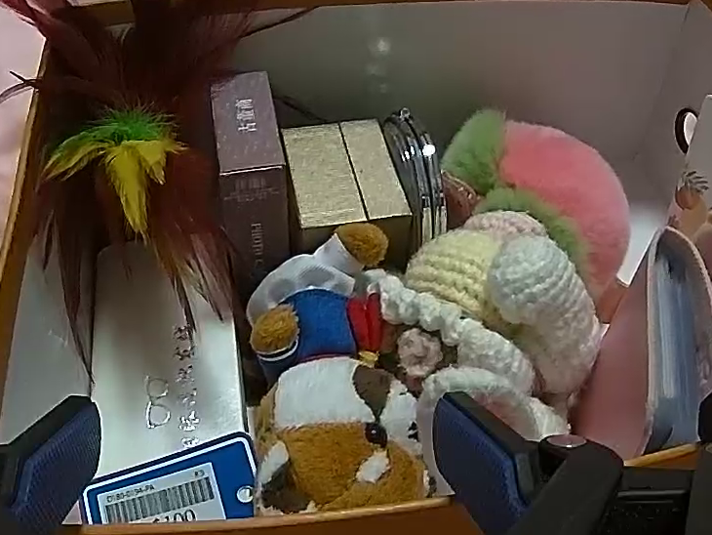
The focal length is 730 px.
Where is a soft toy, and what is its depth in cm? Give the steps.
Location: (335, 428)
Edges: (256, 439), (414, 427)
Size in pixels = √((414 − 256)² + (439 − 427)²) = 158 px
Physical size ≈ 4.8 cm
Depth = focal length × physical size ÷ size in pixels = 730 × 4.8 ÷ 158 = 22.2 cm
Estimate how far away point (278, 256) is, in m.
0.281
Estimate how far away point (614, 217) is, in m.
0.279
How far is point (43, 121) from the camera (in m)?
0.245
